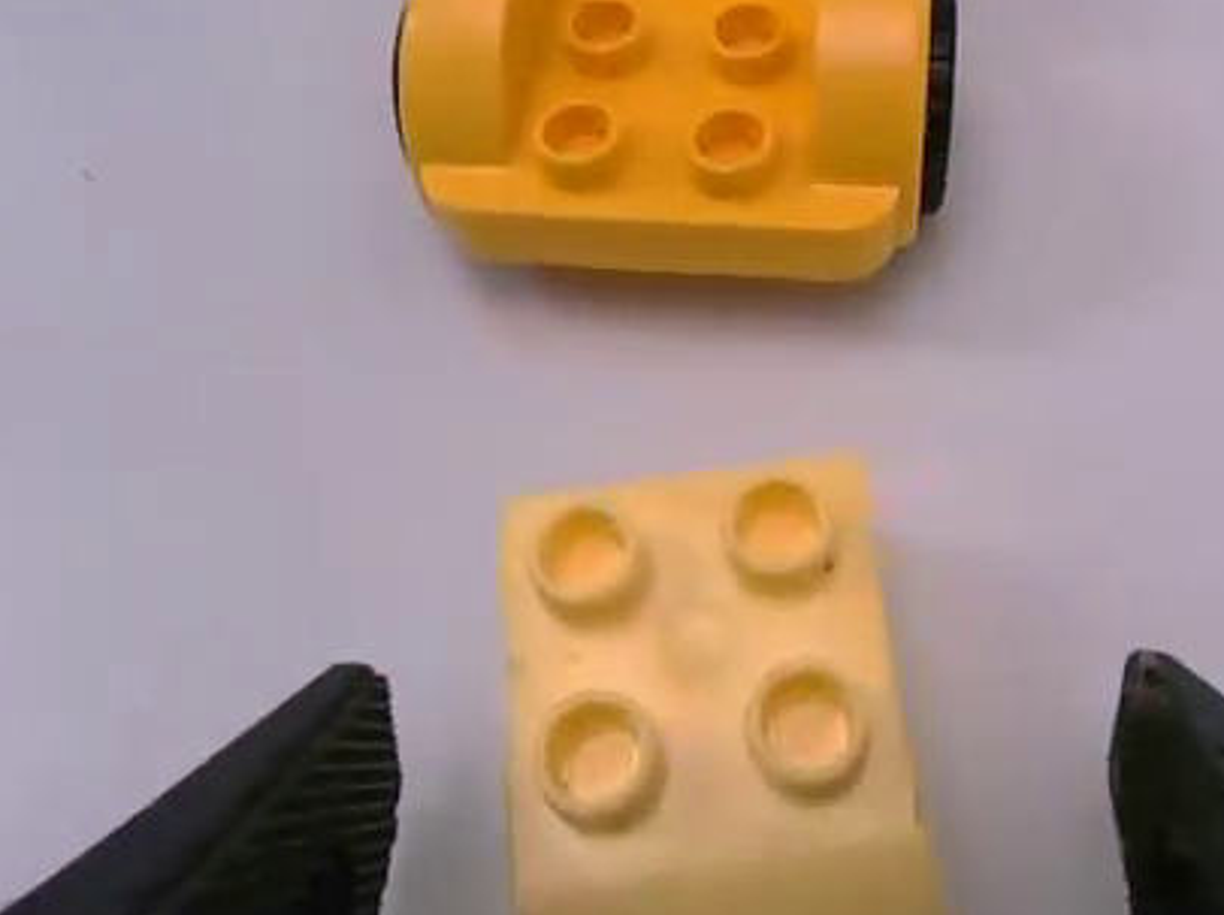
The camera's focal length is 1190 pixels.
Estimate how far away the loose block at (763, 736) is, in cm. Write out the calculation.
Actual span ≈ 3.1 cm
Edges: (513, 751), (905, 729)
Span in pixels = sqrt((905 - 513)^2 + (751 - 729)^2) = 393 px
Distance from the camera = focal length * actual span / span in pixels = 1190 * 3.1 / 393 = 9.4 cm
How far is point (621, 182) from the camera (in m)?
0.126
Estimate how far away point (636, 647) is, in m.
0.096
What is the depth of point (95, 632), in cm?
12.3
